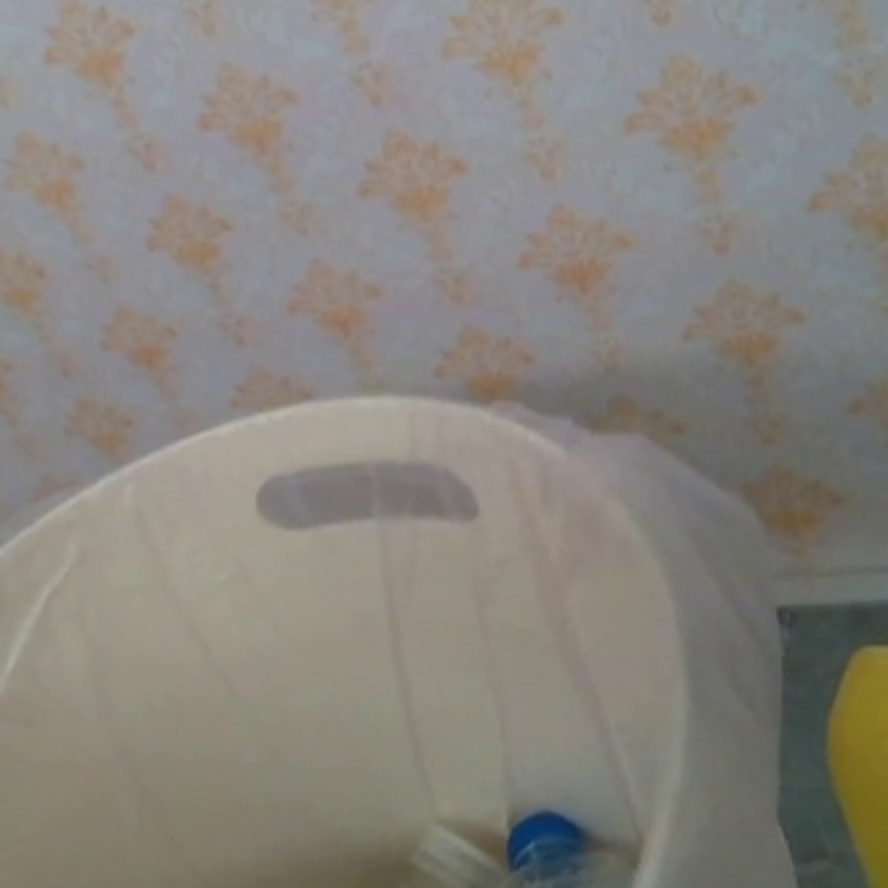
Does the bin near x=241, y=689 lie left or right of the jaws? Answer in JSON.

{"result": "left"}

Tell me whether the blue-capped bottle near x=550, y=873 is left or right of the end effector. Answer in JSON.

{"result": "right"}

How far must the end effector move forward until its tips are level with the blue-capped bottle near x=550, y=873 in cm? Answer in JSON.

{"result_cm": 19.4}

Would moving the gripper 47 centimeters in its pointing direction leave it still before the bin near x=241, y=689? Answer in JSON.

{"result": false}

